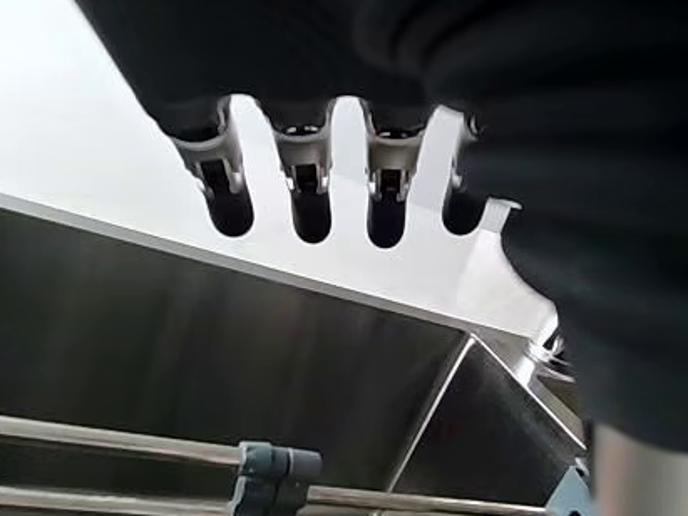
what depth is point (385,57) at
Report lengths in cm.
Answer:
Maybe 7.5 centimetres.
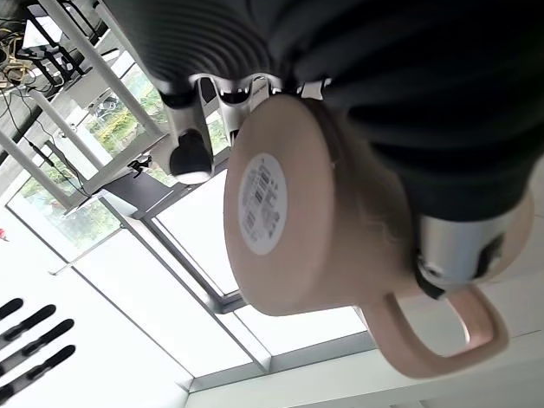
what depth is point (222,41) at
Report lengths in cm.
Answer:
Maybe 8.2 centimetres.
